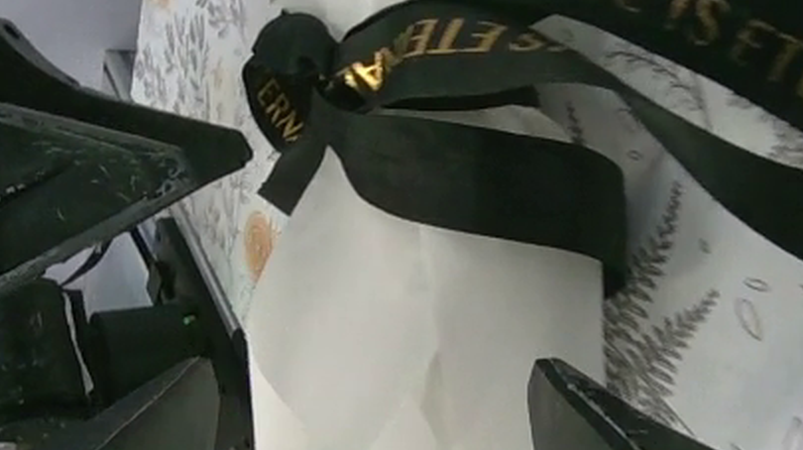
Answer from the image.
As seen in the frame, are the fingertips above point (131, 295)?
No.

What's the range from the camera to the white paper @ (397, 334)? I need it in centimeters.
Roughly 18.3 cm from the viewpoint.

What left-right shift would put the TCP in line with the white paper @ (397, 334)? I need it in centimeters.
My estimate is 0.7 cm right.

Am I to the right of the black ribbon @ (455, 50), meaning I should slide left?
No.

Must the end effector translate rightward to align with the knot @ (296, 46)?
No.

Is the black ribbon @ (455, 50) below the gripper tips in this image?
No.

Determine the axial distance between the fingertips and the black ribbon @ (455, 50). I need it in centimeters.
The black ribbon @ (455, 50): 5.6 cm.

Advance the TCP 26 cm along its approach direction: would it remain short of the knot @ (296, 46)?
No.

